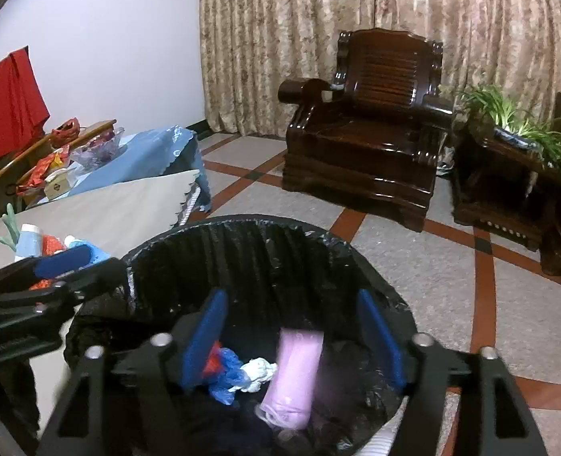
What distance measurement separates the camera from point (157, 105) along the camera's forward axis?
6.257 ft

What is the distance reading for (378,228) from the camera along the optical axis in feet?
3.579

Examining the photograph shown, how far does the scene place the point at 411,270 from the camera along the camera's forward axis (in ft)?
2.853

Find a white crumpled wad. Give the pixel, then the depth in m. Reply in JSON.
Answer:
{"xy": [258, 373], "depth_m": 0.289}

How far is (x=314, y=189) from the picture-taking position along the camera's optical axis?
138.4cm

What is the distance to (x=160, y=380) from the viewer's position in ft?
0.190

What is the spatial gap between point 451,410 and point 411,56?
1.754 meters

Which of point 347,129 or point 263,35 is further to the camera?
point 263,35

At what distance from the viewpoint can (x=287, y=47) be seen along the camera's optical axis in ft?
5.391

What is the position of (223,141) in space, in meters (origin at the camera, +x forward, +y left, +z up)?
(2.228, 0.557, 0.828)

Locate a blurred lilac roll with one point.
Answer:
[296,373]

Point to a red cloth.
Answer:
(7, 101)

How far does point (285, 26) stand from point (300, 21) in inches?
5.48

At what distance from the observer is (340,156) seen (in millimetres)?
1105

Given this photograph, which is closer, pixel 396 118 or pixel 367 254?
pixel 367 254

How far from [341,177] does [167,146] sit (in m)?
0.810

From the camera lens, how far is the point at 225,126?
7.848ft

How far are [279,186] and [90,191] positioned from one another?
1067 mm

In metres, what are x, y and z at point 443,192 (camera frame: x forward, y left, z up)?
(1.309, -1.035, 0.230)

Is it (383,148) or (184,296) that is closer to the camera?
(184,296)
